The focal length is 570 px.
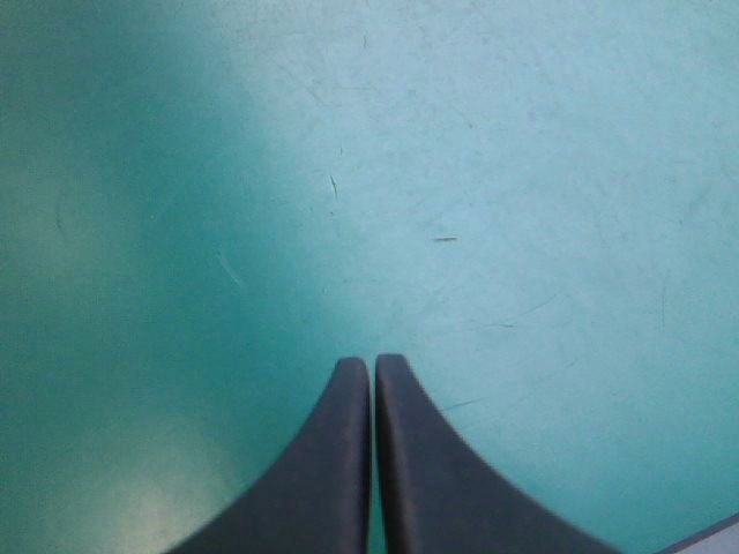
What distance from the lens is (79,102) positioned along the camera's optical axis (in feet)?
0.835

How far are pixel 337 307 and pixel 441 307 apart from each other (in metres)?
0.040

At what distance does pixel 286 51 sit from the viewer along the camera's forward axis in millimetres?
257

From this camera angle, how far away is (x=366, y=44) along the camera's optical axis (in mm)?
256

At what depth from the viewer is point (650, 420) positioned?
0.205 m

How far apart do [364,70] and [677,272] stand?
0.498ft

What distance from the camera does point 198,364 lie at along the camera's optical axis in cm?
21.8

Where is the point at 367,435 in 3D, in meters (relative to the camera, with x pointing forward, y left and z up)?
(0.098, -0.001, -0.032)

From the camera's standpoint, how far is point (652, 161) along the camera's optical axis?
0.768 ft

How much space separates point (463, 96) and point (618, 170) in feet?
0.231

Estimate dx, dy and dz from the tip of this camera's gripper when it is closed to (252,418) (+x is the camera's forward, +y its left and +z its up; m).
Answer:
(0.091, 0.043, -0.031)

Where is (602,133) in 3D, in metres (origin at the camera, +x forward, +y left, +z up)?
(0.239, -0.098, 0.048)

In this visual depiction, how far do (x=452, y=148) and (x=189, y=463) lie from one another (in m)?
0.159

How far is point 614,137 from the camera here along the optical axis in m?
0.238

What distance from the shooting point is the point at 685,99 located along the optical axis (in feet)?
0.792

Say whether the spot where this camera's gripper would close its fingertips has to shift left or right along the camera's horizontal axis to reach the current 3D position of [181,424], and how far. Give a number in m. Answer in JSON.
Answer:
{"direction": "left", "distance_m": 0.069}

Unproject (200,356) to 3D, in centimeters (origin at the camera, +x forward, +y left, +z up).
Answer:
(21.9, 6.3, -4.1)

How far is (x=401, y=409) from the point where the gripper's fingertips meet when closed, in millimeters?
28

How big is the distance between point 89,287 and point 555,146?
19.7 centimetres

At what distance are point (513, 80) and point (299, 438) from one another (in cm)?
20.5

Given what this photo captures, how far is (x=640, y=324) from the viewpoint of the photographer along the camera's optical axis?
215 millimetres

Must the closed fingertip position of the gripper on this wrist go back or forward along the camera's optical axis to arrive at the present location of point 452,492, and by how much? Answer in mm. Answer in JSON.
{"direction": "back", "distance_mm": 50}
